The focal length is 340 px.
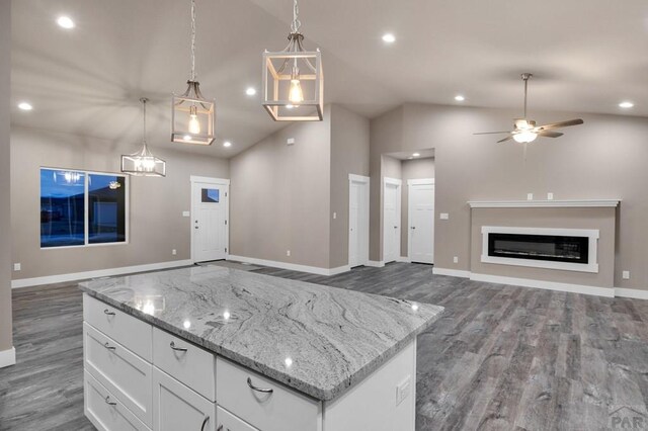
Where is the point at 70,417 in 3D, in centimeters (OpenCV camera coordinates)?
(-169, 135, 223)

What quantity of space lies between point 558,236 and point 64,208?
9.00 m

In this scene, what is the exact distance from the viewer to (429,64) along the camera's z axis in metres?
4.63

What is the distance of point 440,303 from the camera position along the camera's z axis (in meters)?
4.96

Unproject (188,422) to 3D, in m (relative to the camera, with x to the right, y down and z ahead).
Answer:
(-0.54, 0.83, 1.35)

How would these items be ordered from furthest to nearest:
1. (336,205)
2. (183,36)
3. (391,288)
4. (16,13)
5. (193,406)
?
(336,205), (391,288), (183,36), (16,13), (193,406)

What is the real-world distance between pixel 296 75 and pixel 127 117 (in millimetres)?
5489

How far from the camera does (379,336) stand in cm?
125

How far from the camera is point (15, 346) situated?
335cm

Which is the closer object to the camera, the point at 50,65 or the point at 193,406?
the point at 193,406

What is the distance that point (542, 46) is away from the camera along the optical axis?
3.51 m

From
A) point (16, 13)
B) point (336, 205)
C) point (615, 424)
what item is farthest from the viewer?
point (336, 205)

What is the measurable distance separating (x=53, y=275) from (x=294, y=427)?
707 centimetres

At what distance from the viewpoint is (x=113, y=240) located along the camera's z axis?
22.8 ft

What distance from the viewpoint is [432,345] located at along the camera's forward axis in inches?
133

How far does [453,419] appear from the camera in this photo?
2203 mm

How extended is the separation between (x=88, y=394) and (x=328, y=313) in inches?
69.3

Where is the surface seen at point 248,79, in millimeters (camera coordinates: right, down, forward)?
(-1199, -2164, 5328)

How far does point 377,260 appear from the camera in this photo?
7938 millimetres

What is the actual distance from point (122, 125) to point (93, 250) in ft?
8.26

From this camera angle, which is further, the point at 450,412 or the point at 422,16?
the point at 422,16

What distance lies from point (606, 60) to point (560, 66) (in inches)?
18.8

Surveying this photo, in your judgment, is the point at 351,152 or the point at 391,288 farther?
the point at 351,152
